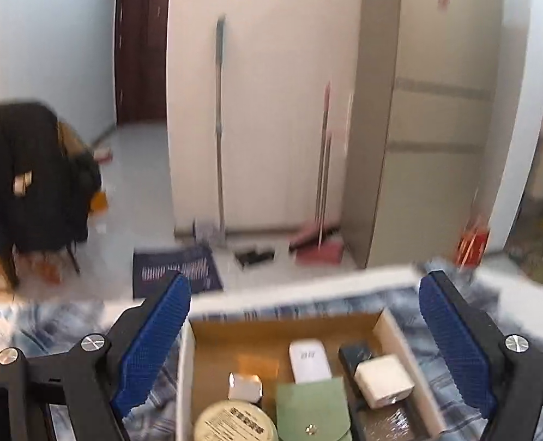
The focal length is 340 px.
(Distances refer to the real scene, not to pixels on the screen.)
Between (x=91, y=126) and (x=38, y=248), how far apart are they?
2.490m

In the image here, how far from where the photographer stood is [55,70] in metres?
2.256

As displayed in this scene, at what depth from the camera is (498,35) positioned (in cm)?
101.8

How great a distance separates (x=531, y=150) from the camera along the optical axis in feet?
4.615

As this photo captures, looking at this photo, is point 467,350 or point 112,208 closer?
point 467,350

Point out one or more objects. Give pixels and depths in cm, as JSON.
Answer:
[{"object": "round tin", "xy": [235, 435], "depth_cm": 24.5}, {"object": "green pouch", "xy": [313, 422], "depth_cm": 28.0}, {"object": "white charger", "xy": [383, 380], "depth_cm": 30.2}, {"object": "cardboard box", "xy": [189, 402], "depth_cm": 30.1}]

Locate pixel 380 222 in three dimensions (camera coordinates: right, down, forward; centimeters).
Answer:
(47.8, 1.5, 142.8)

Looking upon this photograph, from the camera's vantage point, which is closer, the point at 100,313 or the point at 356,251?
the point at 100,313

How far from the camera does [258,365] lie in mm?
310

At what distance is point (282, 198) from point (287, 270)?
402 mm

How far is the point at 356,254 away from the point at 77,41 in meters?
3.149

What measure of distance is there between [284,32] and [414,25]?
0.653 meters

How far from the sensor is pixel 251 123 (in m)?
1.616

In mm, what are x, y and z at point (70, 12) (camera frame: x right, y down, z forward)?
(-1949, -1829, 2247)

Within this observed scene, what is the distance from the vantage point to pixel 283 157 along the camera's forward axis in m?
1.721

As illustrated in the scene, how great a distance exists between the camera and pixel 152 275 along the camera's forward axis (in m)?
1.589

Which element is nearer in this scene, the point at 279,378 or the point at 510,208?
the point at 279,378

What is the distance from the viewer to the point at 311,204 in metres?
1.871
